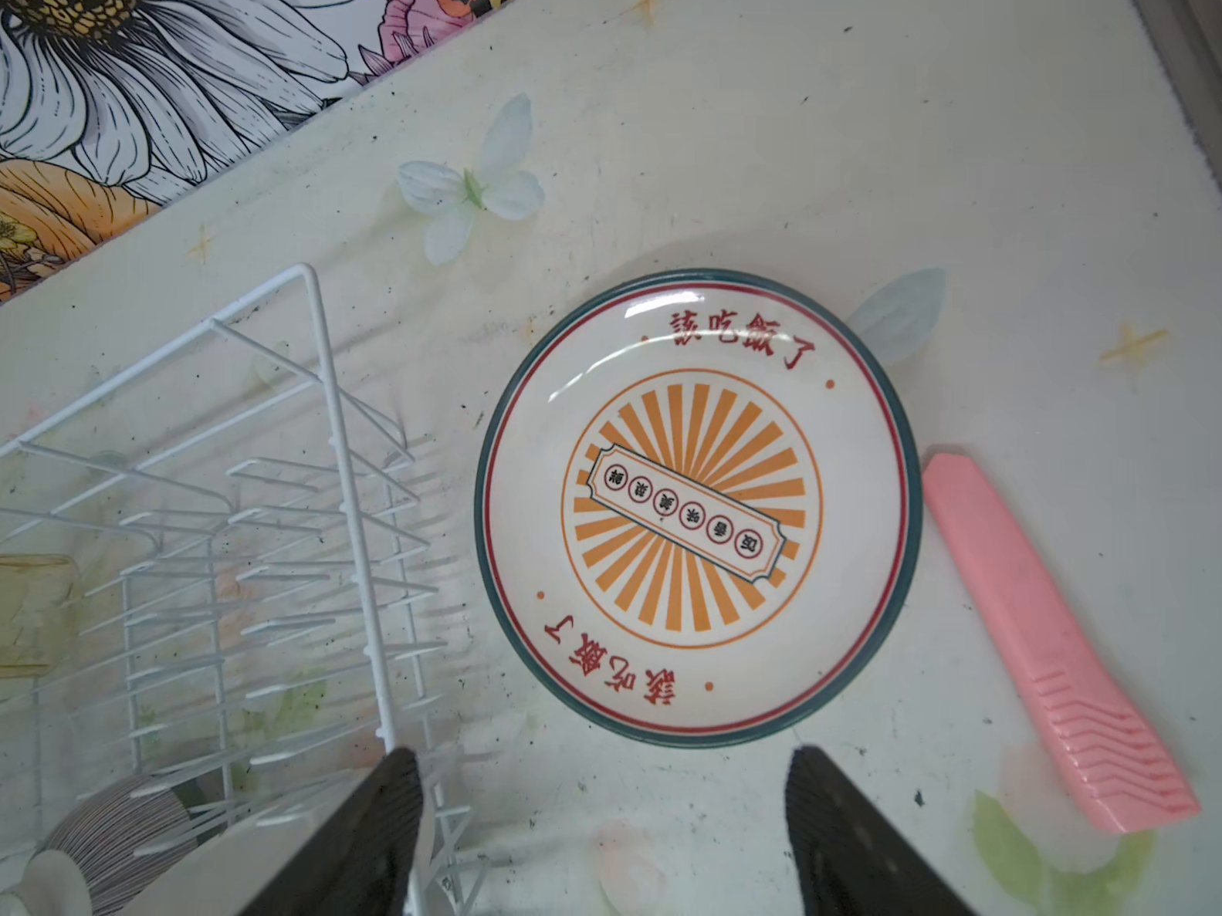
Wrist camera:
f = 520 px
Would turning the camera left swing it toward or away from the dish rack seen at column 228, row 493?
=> toward
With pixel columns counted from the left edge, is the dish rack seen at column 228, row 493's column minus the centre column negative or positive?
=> negative
